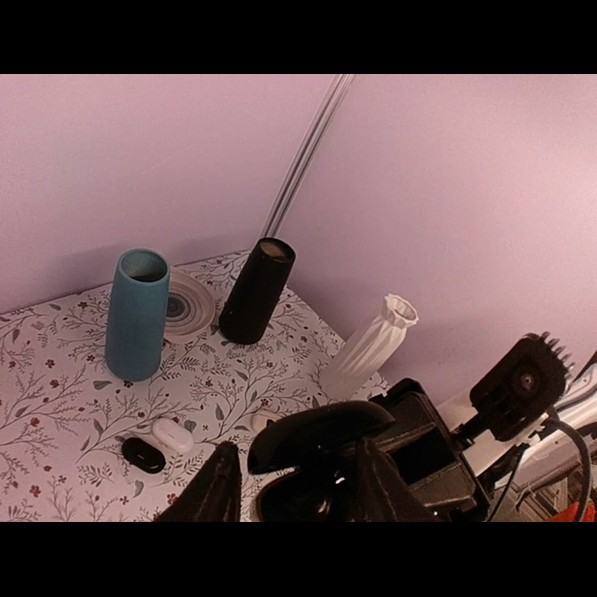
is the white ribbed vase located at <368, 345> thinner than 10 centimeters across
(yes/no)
yes

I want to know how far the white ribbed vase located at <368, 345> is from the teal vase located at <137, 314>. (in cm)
About 37.3 centimeters, straight-line.

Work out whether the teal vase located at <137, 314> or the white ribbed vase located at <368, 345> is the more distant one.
The white ribbed vase, by depth.

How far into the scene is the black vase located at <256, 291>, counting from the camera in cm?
55.4 centimeters from the camera.

